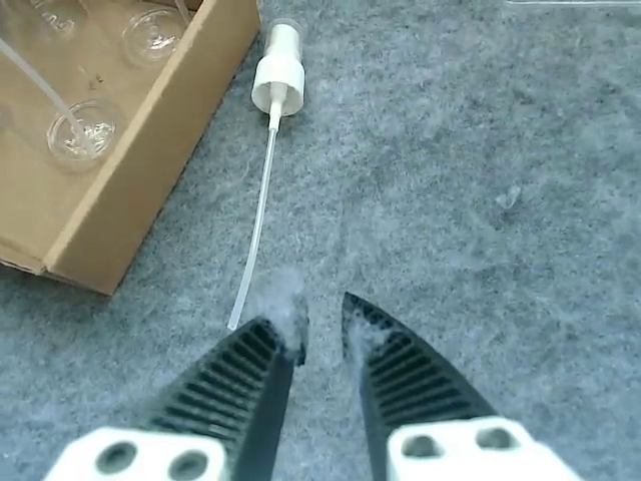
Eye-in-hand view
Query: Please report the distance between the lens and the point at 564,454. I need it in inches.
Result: 6.0 in
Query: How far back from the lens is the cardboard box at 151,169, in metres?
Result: 0.183 m
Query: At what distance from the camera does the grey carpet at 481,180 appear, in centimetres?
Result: 18.9 cm
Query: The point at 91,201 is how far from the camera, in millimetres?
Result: 159 mm
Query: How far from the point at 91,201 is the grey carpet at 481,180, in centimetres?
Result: 15.0 cm
